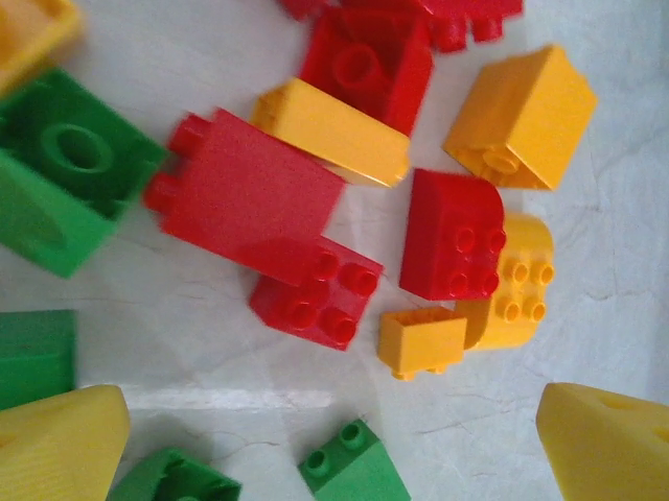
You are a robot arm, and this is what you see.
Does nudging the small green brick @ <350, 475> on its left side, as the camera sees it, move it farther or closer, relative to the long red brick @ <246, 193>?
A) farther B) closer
A
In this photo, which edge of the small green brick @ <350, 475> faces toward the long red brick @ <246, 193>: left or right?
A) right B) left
B
